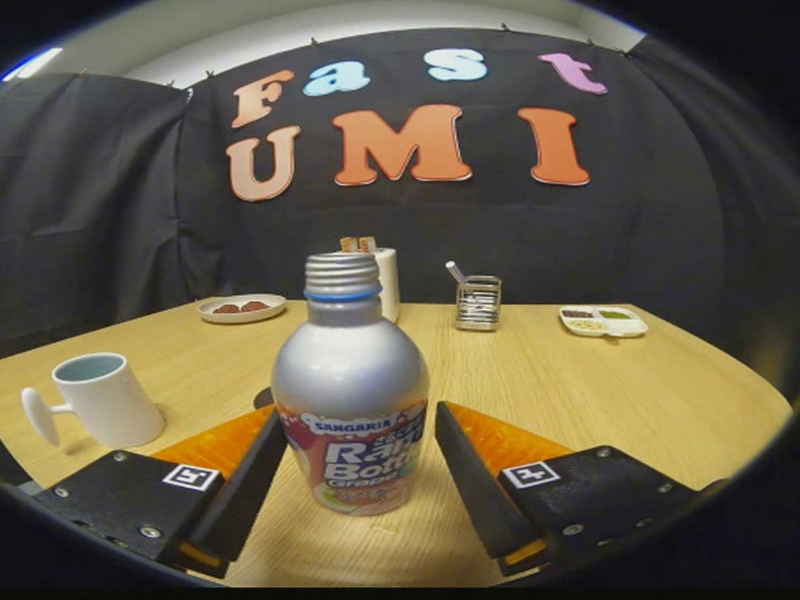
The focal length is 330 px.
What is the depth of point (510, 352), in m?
0.447
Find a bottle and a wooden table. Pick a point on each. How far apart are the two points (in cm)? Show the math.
Bottle: at (349, 385), depth ≈ 11.7 cm
Wooden table: at (602, 394), depth ≈ 27.4 cm
Offset in the image plane ≈ 30.0 cm
Depth offset = 27.4 - 11.7 = 15.7 cm
Straight-line distance = √(offset in the image plane² + depth offset²) = √(30.0² + 15.7²) = 33.9 cm
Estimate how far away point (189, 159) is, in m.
1.056
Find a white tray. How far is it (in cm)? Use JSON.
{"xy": [604, 321], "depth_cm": 49.6}
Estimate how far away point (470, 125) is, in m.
0.720
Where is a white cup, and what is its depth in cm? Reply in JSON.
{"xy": [104, 400], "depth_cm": 21.0}
